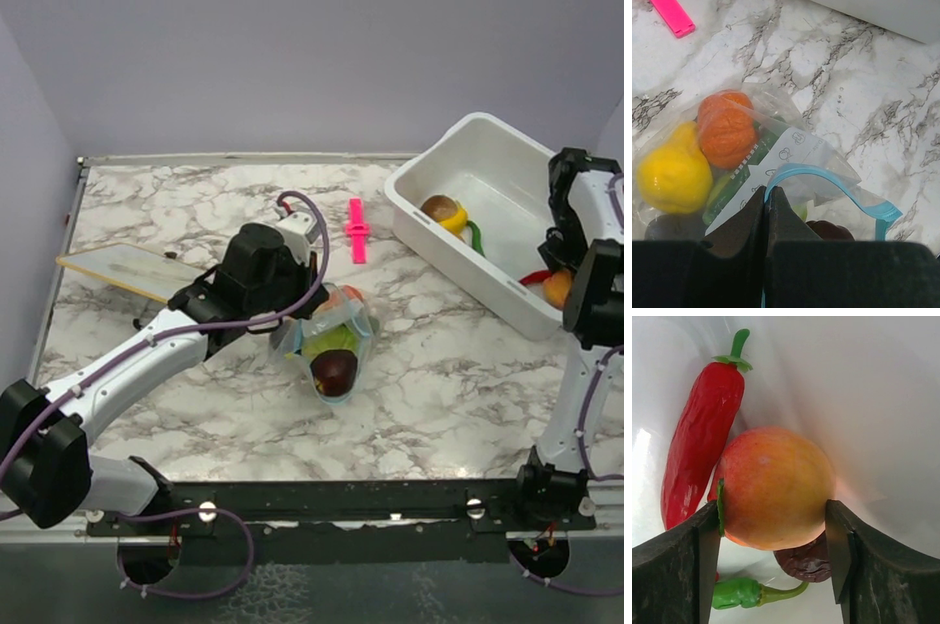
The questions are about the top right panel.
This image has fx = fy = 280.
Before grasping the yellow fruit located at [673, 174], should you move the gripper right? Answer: nope
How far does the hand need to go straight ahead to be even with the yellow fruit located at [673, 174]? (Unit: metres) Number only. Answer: 0.063
